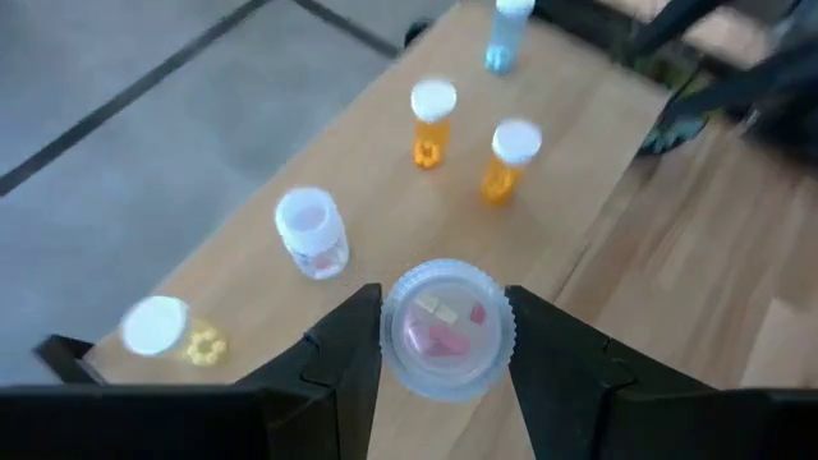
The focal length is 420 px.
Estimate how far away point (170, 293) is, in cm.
25.4
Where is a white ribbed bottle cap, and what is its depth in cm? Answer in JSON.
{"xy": [308, 217], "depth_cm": 21.5}
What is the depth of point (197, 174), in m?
1.402
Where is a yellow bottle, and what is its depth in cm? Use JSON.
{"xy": [432, 91], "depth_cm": 25.0}
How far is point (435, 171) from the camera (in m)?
0.297
